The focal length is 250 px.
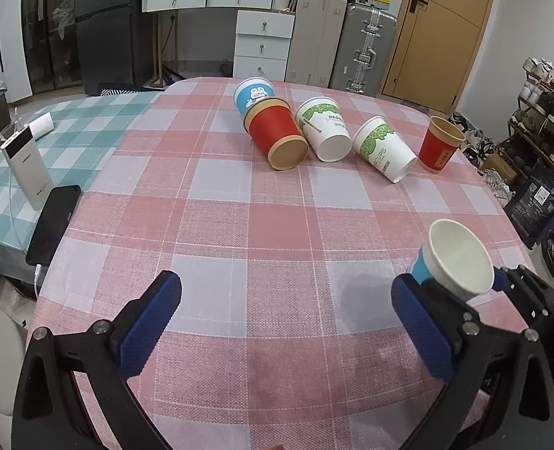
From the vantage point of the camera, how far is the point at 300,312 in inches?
8.64

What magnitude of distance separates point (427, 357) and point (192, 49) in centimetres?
236.3

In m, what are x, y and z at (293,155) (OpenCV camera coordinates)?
(0.021, -0.092, 0.324)

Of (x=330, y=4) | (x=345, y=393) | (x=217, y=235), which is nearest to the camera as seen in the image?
(x=345, y=393)

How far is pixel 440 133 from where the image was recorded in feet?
1.11

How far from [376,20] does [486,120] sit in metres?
1.55

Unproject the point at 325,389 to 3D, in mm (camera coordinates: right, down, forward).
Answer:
(38, 138, 175)

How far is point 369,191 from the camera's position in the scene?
338mm

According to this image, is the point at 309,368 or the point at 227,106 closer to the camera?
the point at 309,368

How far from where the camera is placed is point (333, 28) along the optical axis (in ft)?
3.96

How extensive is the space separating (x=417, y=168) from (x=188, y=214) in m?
0.39

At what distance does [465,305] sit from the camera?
0.14m

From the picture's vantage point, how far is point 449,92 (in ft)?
6.37

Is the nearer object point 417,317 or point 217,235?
point 417,317

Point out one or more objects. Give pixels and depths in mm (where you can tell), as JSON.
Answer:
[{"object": "blue cup", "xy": [254, 95], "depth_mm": 360}, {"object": "black phone", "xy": [52, 224]}, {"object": "red cup", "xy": [440, 144], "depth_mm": 350}, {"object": "white power bank", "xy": [28, 166]}]

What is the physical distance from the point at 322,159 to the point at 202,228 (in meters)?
0.20

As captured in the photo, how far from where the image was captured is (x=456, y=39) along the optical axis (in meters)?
1.47

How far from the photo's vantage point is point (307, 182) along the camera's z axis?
33.2cm
